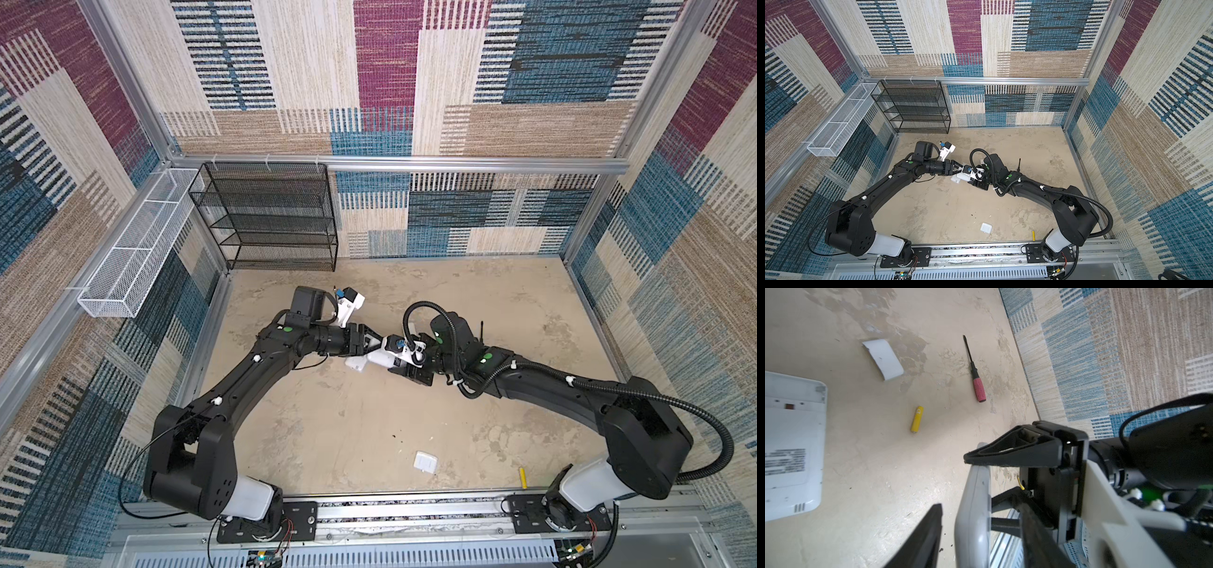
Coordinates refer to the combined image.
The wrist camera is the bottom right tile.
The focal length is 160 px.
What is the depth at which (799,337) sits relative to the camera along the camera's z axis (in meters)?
0.178

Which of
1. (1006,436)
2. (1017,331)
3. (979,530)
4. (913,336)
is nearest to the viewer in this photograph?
(979,530)

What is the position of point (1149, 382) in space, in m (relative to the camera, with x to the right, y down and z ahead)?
(0.551, -0.124, 0.506)

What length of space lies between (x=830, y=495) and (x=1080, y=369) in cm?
74.3

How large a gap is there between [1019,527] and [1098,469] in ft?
0.269

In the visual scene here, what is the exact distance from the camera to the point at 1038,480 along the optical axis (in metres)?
0.166

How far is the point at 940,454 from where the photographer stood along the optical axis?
0.292 metres

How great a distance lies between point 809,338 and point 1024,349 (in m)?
0.664

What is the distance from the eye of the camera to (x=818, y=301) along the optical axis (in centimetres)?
19.5

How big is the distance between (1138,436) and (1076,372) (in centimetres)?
54.7

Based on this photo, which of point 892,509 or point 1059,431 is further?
point 892,509

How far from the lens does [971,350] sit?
41.4 centimetres

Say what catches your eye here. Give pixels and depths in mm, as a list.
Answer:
- table (862, 457): 203 mm

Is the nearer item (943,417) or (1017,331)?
(943,417)

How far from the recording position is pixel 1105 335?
0.523m

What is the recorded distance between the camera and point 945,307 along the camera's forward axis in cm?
36.5

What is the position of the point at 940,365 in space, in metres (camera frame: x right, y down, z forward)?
(-0.083, -0.111, 0.325)

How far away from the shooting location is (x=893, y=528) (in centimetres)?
21.7
